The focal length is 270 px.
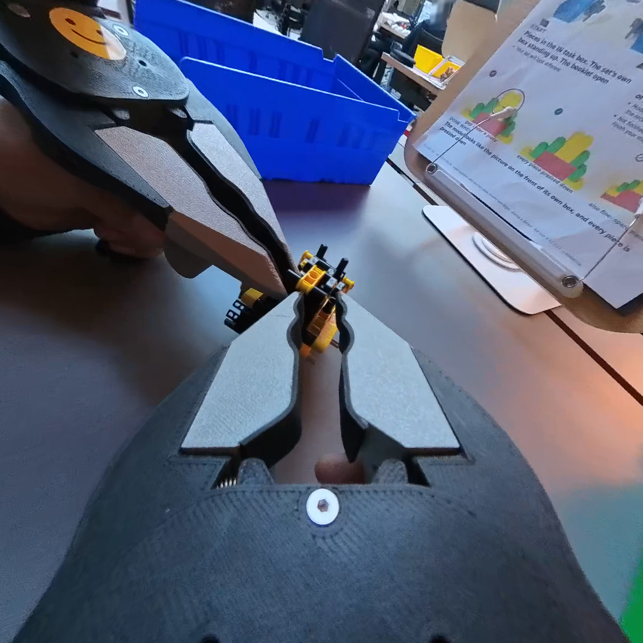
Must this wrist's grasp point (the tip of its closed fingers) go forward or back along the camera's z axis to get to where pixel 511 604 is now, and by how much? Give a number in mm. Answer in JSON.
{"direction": "back", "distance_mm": 113}

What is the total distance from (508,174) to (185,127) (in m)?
0.319

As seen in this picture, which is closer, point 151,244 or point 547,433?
point 151,244

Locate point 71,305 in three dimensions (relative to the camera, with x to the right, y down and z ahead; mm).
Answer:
(-162, -10, 174)

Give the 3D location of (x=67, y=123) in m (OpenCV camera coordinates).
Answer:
(-0.097, -0.075, 0.102)

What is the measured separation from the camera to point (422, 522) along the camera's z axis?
4.8cm

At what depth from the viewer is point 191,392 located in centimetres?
7.8

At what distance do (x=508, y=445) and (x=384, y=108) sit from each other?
1.253ft

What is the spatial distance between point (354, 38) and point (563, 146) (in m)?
1.441

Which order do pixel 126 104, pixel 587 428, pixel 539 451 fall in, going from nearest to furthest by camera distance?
pixel 126 104
pixel 539 451
pixel 587 428

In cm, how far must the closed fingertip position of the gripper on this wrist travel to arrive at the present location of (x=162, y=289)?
12.9

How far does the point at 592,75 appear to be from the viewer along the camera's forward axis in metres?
0.262

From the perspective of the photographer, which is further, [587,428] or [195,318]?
[587,428]

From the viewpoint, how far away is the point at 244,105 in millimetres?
258

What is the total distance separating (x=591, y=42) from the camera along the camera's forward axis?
26.3 cm

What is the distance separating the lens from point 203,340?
0.188 metres

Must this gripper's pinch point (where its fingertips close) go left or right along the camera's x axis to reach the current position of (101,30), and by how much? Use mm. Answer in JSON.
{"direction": "left", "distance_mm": 101}

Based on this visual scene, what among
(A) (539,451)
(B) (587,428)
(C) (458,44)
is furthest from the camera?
(C) (458,44)

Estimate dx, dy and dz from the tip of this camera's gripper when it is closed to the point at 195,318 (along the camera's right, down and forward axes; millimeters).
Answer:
(-91, 12, 43)

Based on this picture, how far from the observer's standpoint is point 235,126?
0.271 m

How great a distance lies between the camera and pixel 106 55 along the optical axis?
0.121m

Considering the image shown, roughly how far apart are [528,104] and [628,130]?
0.092 metres

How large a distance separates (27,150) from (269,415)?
0.174 m

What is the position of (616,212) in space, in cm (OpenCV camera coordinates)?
(27.3, -10.1, 25.0)

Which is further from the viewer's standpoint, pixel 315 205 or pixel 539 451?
pixel 315 205

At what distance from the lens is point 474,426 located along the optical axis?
6.9cm

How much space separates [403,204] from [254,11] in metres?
0.643
